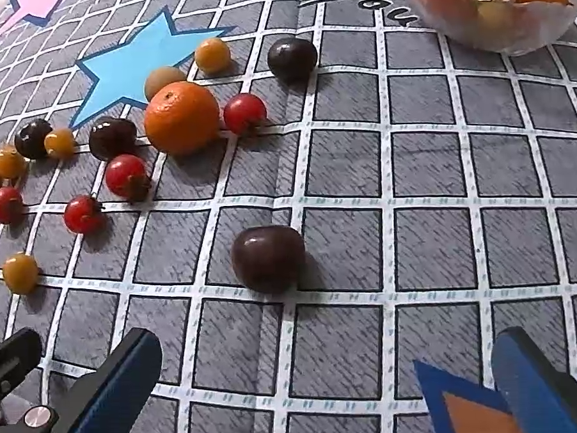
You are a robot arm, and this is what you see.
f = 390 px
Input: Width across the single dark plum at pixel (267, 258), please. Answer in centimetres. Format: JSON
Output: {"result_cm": 2.9}
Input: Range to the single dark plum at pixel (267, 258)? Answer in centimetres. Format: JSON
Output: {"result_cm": 14.5}
